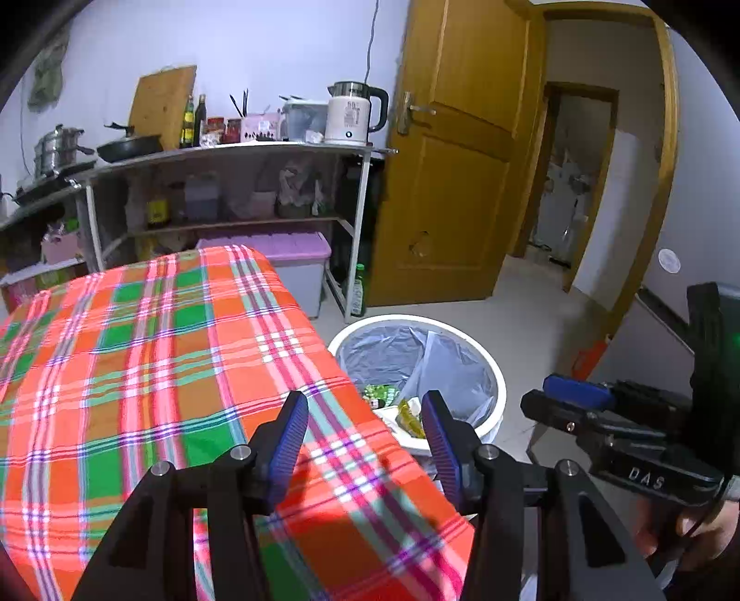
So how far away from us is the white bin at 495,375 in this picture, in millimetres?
Roughly 363 mm from the viewpoint.
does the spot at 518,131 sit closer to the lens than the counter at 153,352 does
no
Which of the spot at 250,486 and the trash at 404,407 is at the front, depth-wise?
The spot at 250,486.
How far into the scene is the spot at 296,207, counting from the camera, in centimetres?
The spot at 296,207 sits about 112.4 cm away.
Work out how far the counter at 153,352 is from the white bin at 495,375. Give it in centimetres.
roughly 43.0 cm
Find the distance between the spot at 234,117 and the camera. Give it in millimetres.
It's about 904 mm away.
